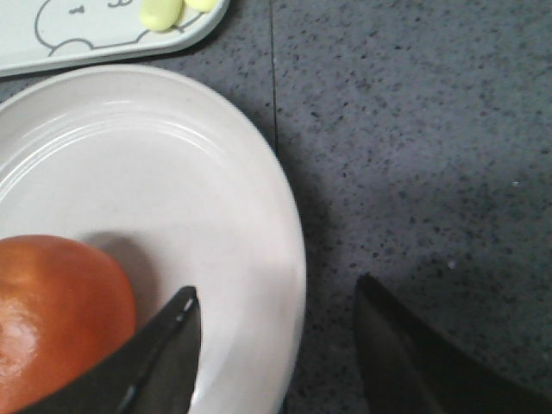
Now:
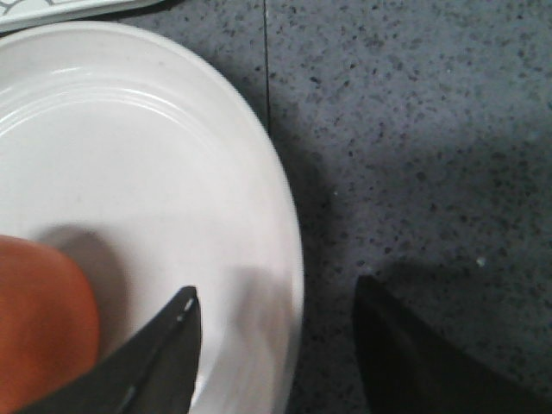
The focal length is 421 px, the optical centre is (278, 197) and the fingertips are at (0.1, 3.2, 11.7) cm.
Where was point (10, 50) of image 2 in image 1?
[59, 87]
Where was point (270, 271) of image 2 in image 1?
[278, 269]
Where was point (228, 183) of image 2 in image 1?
[243, 197]
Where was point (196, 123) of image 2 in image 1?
[216, 148]
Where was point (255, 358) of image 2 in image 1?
[265, 343]
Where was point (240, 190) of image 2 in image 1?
[253, 202]
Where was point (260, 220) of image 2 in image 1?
[271, 227]
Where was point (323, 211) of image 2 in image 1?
[321, 222]
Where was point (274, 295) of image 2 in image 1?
[282, 290]
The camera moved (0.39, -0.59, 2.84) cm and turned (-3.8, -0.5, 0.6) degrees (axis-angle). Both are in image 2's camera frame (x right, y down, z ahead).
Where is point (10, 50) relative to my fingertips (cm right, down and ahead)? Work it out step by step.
Match in image 1: (59, 87)
Lens distortion: small
With the camera's turn undone = (59, 87) rotated by (3.8, 0.5, -0.6) degrees = (58, 60)
Disparity in x = 58 − 10 = 48 px
Pixels from centre = 58 − 278 = -220 px
Depth = (focal length × move right − pixels from centre × move ahead) ÷ disparity = (421 × 0.39 − (-220) × 2.84) ÷ 48 = (164.19 − (-624.8)) ÷ 48 = 788.99 ÷ 48 = 16.4 cm
Right of the camera = (x − centre x) × depth ÷ focal length = (10 − 278) × 16.4 ÷ 421 = -10.4 cm
Down from the camera = (y − centre y) × depth ÷ focal length = (50 − 197) × 16.4 ÷ 421 = -5.7 cm
Offset = (right, down, depth) − fingertips = (-10.4, -5.7, 16.4) − (0.1, 3.2, 11.7) = (-10.5, -8.9, 4.7) cm
Would closing now pinch that exact spot? no
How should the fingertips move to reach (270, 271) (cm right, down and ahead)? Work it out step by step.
Match in image 1: (278, 269)
Lens distortion: small
With the camera's turn undone = (278, 269) rotated by (3.8, 0.5, -0.6) degrees = (282, 241)
Disparity in y = 241 − 271 = -30 px
Pixels from centre = 241 − 197 = 44 px
Depth = (focal length × move down − pixels from centre × move ahead) ÷ disparity = (421 × (-0.59) − 44 × 2.84) ÷ (-30) = (-248.39 − 124.96) ÷ (-30) = -373.35 ÷ (-30) = 12.4 cm
Right of the camera = (x − centre x) × depth ÷ focal length = (270 − 278) × 12.4 ÷ 421 = -0.2 cm
Down from the camera = (y − centre y) × depth ÷ focal length = (271 − 197) × 12.4 ÷ 421 = 2.2 cm
Offset = (right, down, depth) − fingertips = (-0.2, 2.2, 12.4) − (0.1, 3.2, 11.7) = (-0.3, -1.0, 0.7) cm
Would closing now pinch that exact spot? maybe
